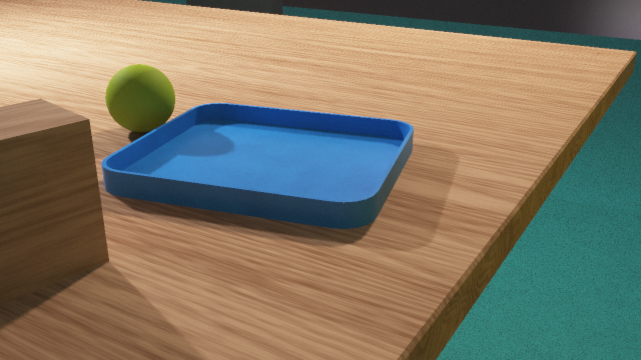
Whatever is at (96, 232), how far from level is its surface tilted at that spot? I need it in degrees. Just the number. 90
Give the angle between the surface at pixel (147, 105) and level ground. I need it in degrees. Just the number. 87
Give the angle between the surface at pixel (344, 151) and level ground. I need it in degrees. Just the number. 0
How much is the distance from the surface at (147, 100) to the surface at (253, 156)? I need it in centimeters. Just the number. 10
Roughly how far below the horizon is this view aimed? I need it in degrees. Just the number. 23
